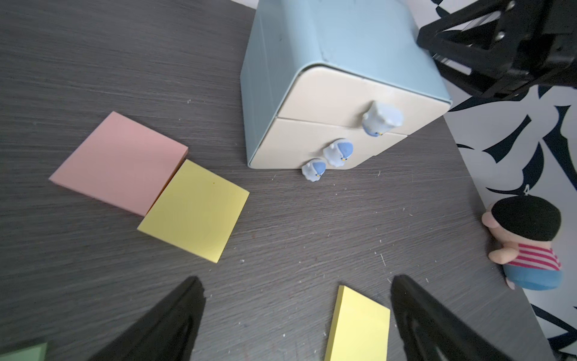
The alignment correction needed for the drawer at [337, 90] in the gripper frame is 0.034 meters to the right and 0.072 meters up.
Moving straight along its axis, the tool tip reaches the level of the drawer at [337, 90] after 0.101 meters.
